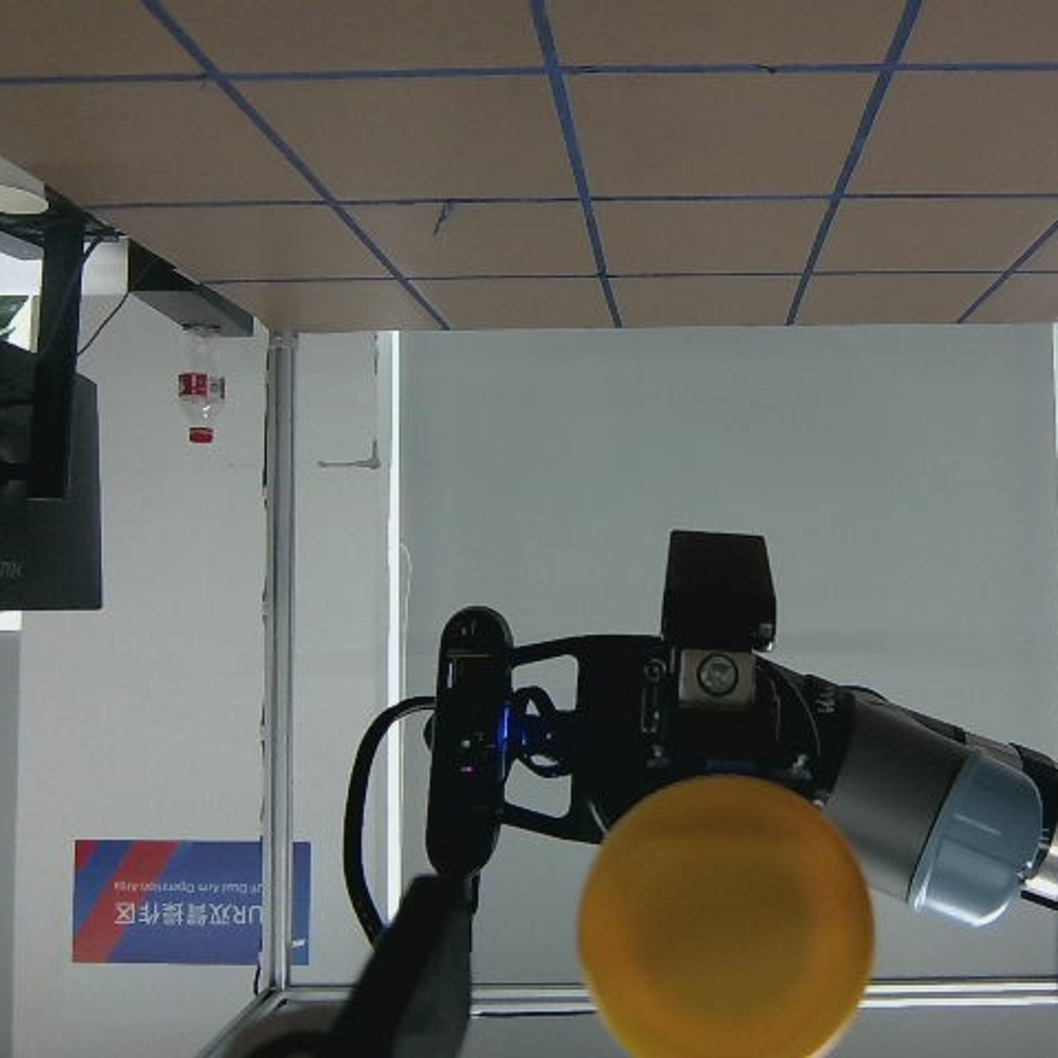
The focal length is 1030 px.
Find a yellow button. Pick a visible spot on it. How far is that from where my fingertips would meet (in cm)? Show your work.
Where the fingertips would meet: pixel (758, 898), depth ≈ 16.0 cm
Yellow button: pixel (726, 937), depth ≈ 15.2 cm
Ahead = object depth − fingertip depth = 15.2 − 16.0 = -0.8 cm
Right of the fingertips ≈ -0.5 cm
Down from the fingertips ≈ 0.3 cm
Straight-line distance = √(ahead² + right² + down²) = √((-0.8)² + (-0.5)² + 0.3²) = 1.0 cm
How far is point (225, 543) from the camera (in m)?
2.437
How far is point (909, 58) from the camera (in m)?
0.723
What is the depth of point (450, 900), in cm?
13.9
